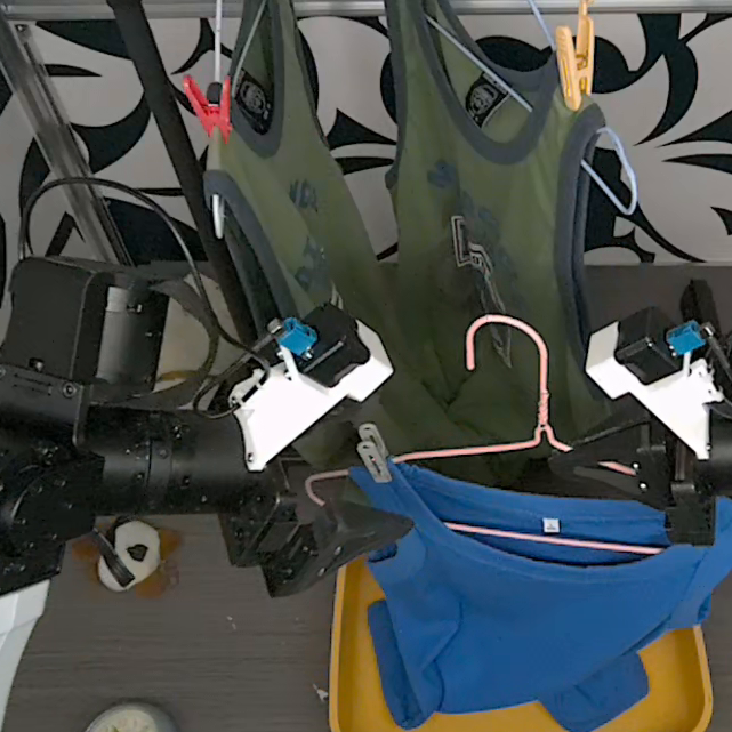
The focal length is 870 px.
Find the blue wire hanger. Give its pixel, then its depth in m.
(610, 162), 1.158 m
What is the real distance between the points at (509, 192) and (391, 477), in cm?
25.5
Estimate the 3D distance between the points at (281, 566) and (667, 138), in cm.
82.0
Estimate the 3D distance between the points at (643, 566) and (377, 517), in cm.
23.3
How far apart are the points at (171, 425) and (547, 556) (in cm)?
34.8
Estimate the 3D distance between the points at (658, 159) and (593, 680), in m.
0.653
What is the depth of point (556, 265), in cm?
71.6
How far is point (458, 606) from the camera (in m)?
0.813
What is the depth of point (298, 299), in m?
0.688
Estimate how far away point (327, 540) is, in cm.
45.5
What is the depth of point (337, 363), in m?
0.432
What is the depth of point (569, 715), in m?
0.831
